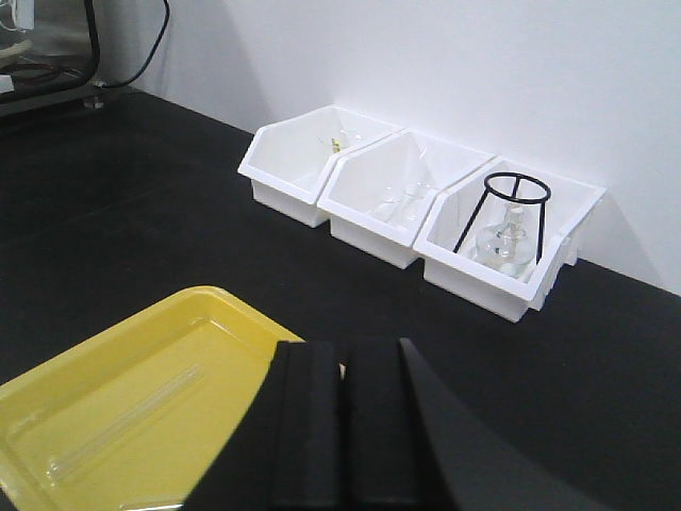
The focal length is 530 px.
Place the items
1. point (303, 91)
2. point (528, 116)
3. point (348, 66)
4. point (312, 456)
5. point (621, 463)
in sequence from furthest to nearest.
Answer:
point (303, 91), point (348, 66), point (528, 116), point (621, 463), point (312, 456)

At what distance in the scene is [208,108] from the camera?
3.859ft

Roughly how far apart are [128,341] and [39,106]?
77.2cm

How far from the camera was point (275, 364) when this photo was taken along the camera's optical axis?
10.9cm

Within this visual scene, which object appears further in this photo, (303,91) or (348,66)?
(303,91)

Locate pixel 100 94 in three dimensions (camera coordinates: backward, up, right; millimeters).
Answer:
(-1185, 327, -542)

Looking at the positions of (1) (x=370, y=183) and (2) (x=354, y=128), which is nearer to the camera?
(1) (x=370, y=183)

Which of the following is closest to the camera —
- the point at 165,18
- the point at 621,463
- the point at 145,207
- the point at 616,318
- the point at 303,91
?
the point at 621,463

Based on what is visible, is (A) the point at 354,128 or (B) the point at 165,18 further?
(B) the point at 165,18

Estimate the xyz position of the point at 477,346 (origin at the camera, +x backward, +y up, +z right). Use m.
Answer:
(-0.605, -0.123, 0.155)

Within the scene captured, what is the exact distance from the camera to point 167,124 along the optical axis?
1127 millimetres

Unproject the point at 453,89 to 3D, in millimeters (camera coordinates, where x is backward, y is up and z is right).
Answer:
(-808, 230, 171)

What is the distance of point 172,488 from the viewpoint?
1.410ft

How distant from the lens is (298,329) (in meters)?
0.604

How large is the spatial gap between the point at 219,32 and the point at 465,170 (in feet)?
2.015

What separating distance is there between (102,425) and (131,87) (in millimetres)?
1042

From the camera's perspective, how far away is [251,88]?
1.069 meters

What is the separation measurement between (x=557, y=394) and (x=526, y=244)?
0.686ft

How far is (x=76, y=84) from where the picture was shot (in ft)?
3.660

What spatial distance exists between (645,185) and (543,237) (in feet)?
0.529

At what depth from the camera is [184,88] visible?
3.931 feet

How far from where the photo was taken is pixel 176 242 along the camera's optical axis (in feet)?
2.428

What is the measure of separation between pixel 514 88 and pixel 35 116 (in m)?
0.941
